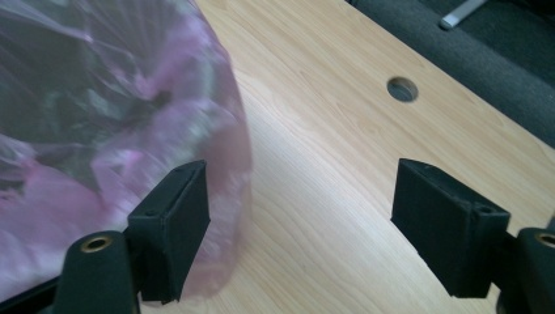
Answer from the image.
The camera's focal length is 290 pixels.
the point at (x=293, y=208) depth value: 33 centimeters
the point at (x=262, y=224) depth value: 32 centimeters
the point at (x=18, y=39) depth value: 20 centimeters
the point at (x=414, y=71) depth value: 45 centimeters
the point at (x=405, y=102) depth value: 42 centimeters
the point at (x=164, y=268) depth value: 7 centimeters
